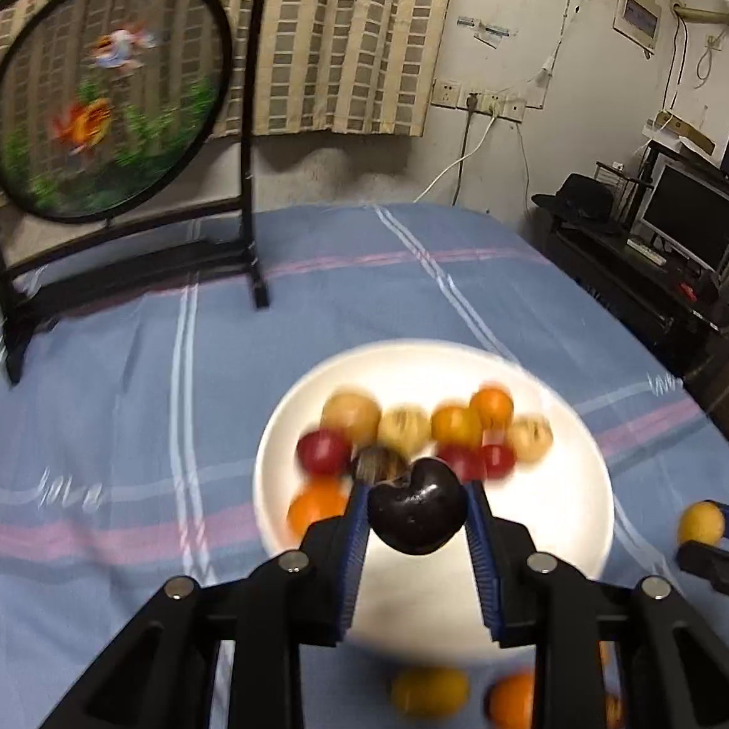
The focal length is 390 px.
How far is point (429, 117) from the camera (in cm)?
93.0
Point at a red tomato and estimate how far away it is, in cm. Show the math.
Position in the image: (466, 464)
Opposite edges: (447, 444), (482, 480)
Size in the image = √((482 − 447)² + (480 − 444)²) = 50 px
Real size ≈ 3.4 cm
Distance = focal length × real size ÷ size in the image = 390 × 3.4 ÷ 50 = 26.5 cm
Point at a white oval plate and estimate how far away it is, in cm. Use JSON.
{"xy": [417, 605], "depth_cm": 21.0}
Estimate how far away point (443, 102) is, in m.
0.908
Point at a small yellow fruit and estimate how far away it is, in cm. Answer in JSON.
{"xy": [703, 523], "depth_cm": 13.3}
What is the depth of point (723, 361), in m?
0.667
